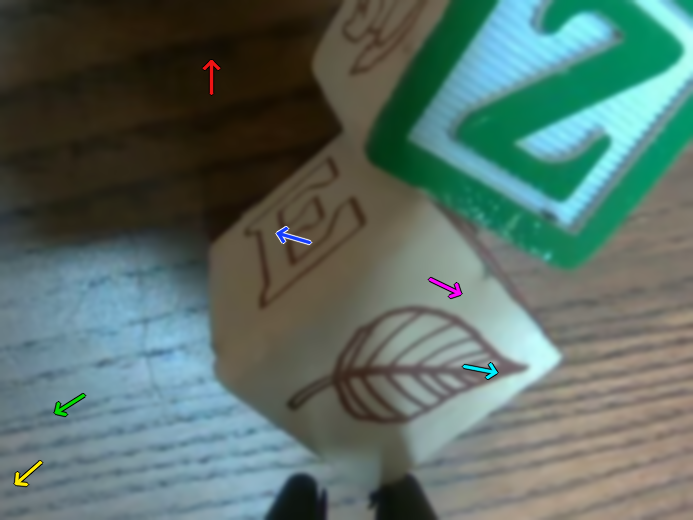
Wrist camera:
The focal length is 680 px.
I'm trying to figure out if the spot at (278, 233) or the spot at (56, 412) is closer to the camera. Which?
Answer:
the spot at (278, 233)
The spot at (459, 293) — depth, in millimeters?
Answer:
approximately 73mm
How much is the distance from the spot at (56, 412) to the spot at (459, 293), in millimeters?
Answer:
approximately 72mm
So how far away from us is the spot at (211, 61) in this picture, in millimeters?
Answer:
approximately 86mm
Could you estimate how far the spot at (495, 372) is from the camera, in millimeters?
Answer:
approximately 78mm
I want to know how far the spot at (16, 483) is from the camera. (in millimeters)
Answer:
approximately 114mm
